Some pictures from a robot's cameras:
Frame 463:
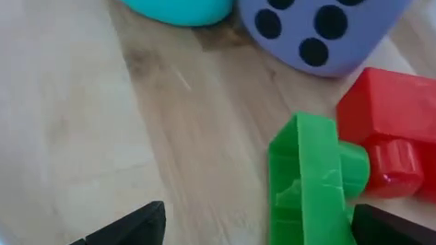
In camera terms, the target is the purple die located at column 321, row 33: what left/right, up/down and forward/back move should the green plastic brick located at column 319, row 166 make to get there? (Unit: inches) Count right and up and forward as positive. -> (+0.4, +2.6, +1.4)
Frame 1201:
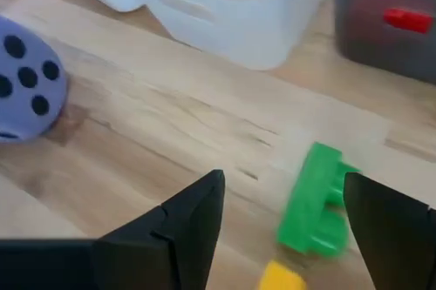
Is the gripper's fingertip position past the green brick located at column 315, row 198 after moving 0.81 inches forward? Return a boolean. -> false
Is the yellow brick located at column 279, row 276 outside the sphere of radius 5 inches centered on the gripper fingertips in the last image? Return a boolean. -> false
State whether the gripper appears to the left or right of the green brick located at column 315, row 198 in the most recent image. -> left
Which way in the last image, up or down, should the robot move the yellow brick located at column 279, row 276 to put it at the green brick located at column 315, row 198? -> up
